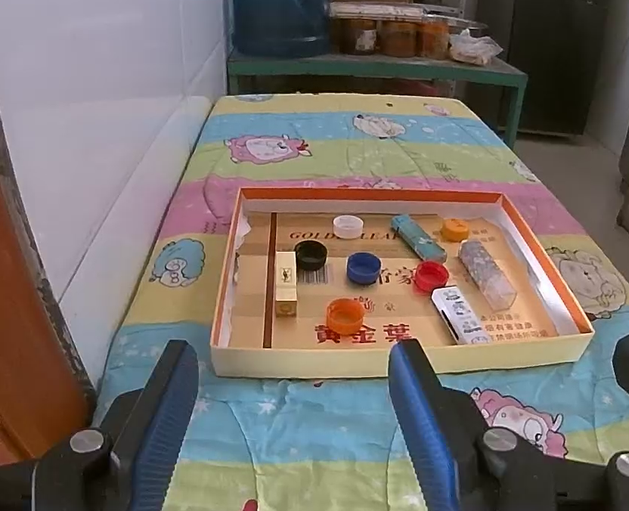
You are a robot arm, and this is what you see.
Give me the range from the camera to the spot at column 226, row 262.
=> Approx. 38.2 cm.
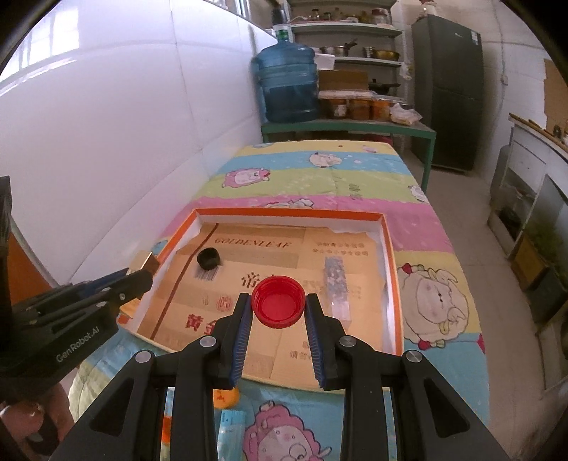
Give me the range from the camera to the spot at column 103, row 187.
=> Approx. 24.5 cm.
